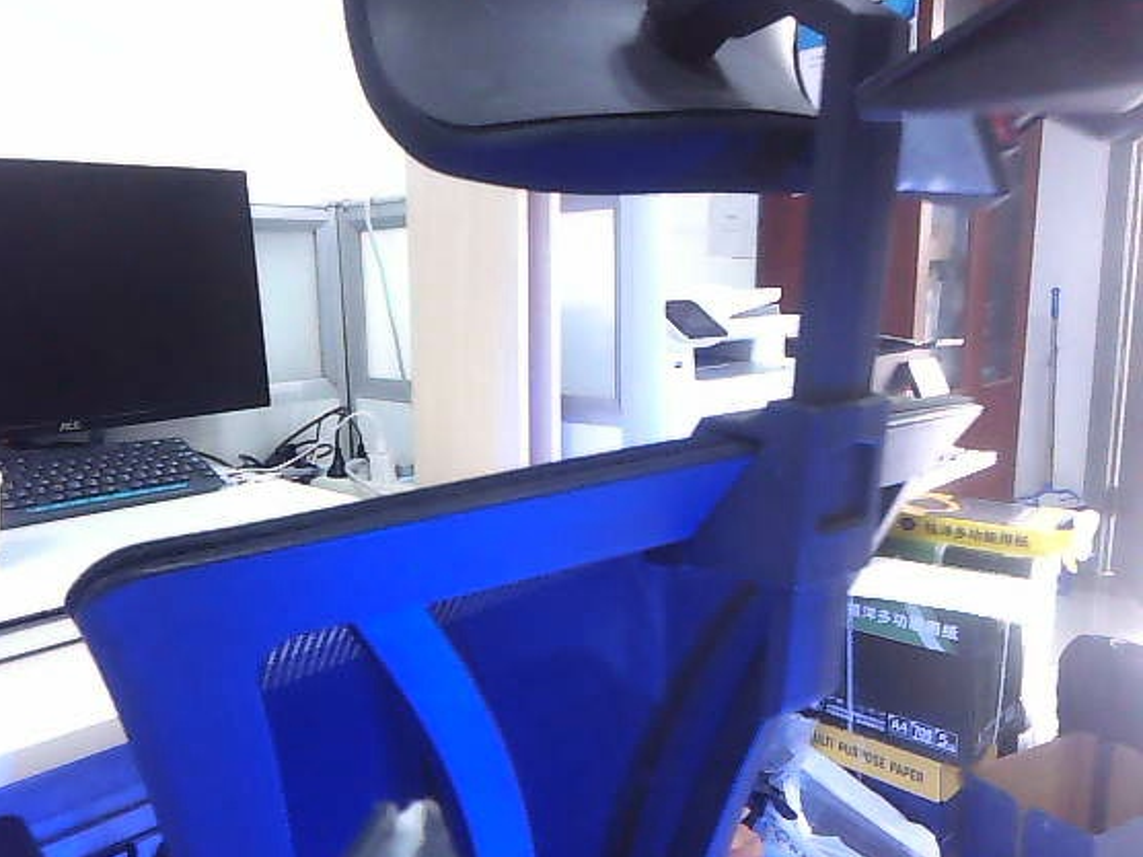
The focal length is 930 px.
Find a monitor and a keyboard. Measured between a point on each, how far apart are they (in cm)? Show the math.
Monitor: pixel (17, 299), depth ≈ 110.5 cm
Keyboard: pixel (54, 483), depth ≈ 106.5 cm
Offset in the image plane ≈ 22.6 cm
Depth offset = 110.5 - 106.5 = 4.0 cm
Distance = √(offset in the image plane² + depth offset²) = √(22.6² + 4.0²) = 23.0 cm
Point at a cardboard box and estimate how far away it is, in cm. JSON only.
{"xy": [1053, 812], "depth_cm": 147.6}
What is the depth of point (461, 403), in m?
1.165
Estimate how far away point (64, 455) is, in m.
1.142
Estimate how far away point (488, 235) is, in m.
1.099
